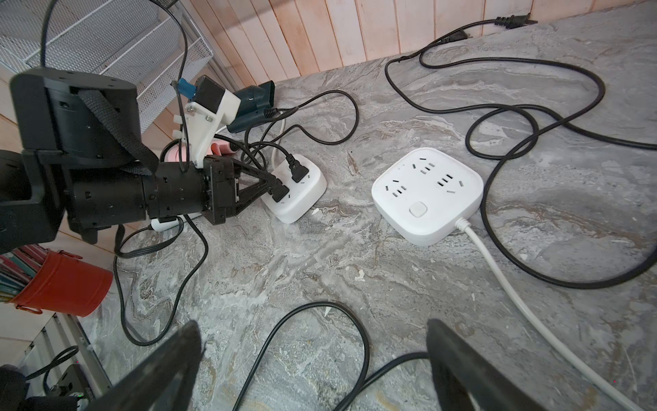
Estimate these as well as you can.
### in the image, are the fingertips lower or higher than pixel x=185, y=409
In the image, the fingertips appear higher than pixel x=185, y=409.

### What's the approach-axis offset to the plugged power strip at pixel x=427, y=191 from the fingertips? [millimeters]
Looks like 177 mm.

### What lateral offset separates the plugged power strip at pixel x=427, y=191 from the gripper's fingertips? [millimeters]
Estimate: 126 mm to the right.

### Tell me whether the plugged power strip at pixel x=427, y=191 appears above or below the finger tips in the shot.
In the shot, the plugged power strip at pixel x=427, y=191 is above the finger tips.

